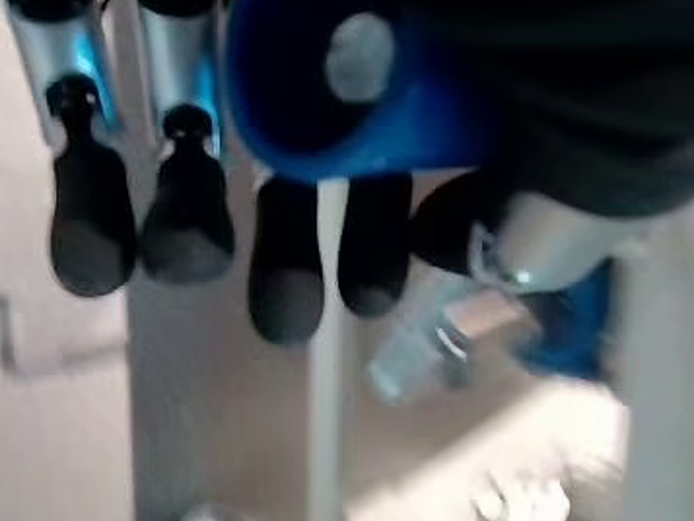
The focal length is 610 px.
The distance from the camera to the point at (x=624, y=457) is 0.248m.
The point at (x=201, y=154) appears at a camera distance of 0.123m.
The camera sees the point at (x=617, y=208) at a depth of 0.083m.
